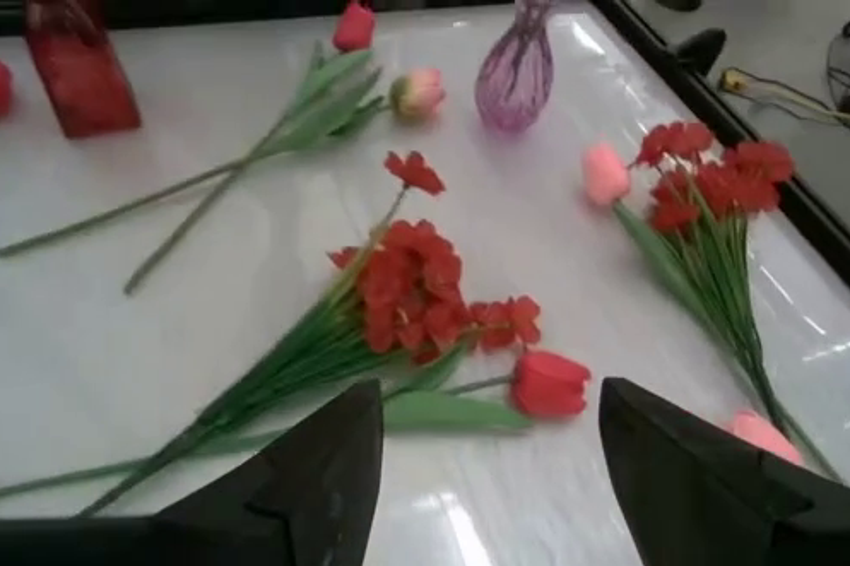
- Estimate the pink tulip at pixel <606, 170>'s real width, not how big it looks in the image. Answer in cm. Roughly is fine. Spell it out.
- three centimetres
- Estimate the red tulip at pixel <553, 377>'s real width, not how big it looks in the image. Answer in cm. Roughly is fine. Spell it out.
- four centimetres
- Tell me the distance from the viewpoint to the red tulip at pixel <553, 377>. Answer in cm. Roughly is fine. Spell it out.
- thirty-one centimetres
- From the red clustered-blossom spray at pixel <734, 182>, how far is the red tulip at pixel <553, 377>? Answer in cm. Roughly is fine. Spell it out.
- twenty-three centimetres
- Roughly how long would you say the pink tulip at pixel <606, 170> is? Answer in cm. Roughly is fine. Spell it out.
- five centimetres
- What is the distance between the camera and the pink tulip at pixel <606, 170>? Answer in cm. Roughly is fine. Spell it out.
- forty-one centimetres
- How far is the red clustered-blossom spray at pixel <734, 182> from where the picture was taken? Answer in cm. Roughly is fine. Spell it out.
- forty-one centimetres
